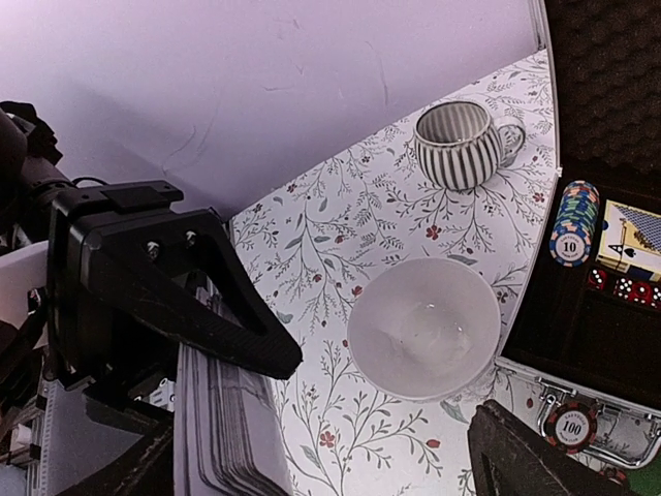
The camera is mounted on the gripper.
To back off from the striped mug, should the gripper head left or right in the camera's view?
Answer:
left
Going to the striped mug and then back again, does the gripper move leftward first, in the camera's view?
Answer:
no
